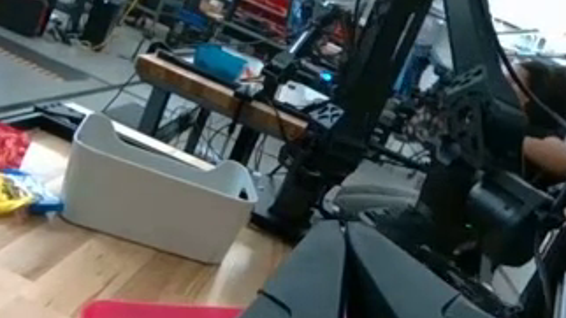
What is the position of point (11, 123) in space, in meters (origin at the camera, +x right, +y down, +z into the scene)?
(-0.340, -0.044, 0.719)

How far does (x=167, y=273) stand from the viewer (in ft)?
1.805

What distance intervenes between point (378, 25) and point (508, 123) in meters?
0.228

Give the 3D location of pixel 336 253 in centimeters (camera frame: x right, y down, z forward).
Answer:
(0.8, 1.5, 8.8)

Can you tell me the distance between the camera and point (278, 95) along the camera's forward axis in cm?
200.8

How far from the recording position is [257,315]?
69 mm

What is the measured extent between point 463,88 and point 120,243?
0.378 meters

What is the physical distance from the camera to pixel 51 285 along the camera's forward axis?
0.456 m

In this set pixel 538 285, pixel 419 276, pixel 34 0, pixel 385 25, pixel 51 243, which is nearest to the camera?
pixel 419 276

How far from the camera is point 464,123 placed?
56.6 cm

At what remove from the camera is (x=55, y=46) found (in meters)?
5.341

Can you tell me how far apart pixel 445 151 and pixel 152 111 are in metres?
1.497

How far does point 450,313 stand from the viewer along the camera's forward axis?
0.228ft

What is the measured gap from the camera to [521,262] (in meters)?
0.531

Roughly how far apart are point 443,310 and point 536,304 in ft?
2.565

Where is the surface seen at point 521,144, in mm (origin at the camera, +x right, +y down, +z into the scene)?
(241, -14, 571)

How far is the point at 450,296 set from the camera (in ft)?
0.242

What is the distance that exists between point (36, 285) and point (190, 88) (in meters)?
1.393

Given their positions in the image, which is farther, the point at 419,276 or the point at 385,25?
the point at 385,25

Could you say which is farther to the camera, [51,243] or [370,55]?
[370,55]

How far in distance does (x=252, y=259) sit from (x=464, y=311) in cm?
60.1

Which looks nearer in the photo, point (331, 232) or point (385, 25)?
point (331, 232)

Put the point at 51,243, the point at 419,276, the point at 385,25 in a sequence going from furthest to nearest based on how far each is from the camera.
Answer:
the point at 385,25 → the point at 51,243 → the point at 419,276
